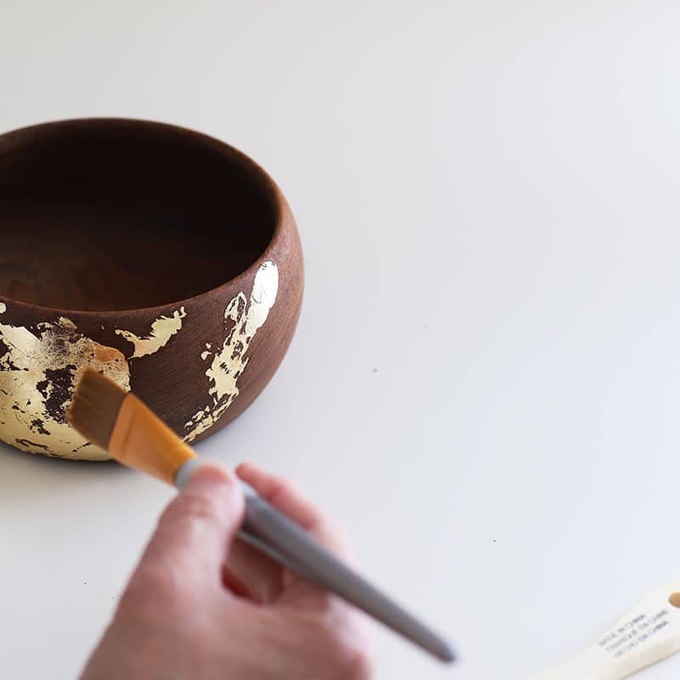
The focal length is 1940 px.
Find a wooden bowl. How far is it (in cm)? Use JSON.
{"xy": [119, 274], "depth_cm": 74.9}
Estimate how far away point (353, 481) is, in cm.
67.0
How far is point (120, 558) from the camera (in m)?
0.643
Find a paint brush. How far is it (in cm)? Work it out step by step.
Location: (260, 516)
Endpoints: (76, 390), (452, 660)
Apparent size = √((452 - 76)² + (660 - 390)²) = 463 px
Real size ≈ 13.1 cm
Depth = focal length · real size / apparent size = 1940 · 13.1 / 463 = 54.9 cm
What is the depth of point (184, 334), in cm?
63.0
